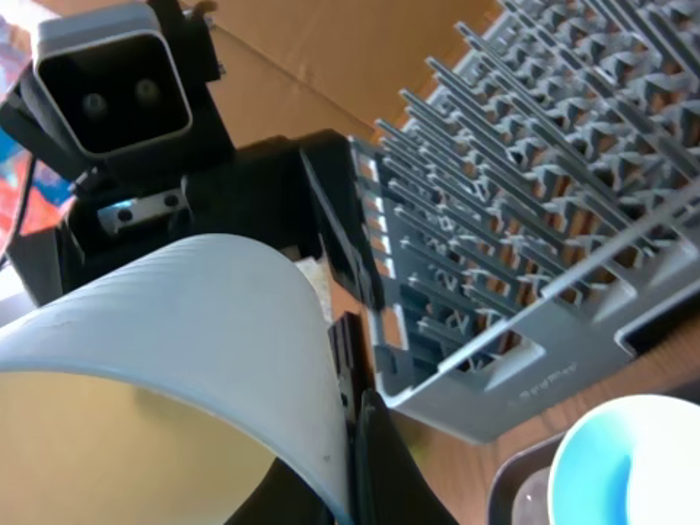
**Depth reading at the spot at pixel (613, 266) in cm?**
28.0

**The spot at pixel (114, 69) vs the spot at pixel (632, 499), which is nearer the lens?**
spot at pixel (114, 69)

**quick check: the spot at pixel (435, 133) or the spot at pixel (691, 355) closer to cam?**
spot at pixel (691, 355)

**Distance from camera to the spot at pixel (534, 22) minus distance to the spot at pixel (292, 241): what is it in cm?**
33.6

